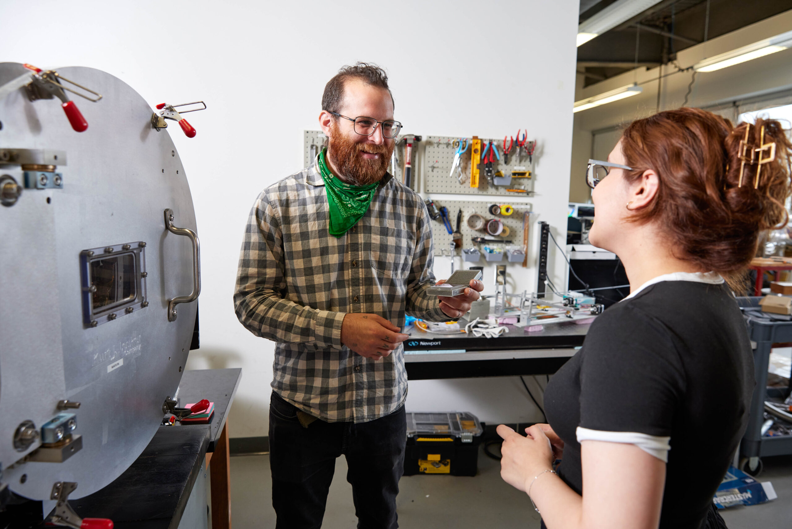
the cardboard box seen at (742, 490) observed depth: 195.0 cm.
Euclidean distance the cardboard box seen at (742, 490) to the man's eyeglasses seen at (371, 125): 187.1 cm.
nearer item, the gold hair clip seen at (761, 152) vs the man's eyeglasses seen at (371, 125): The gold hair clip.
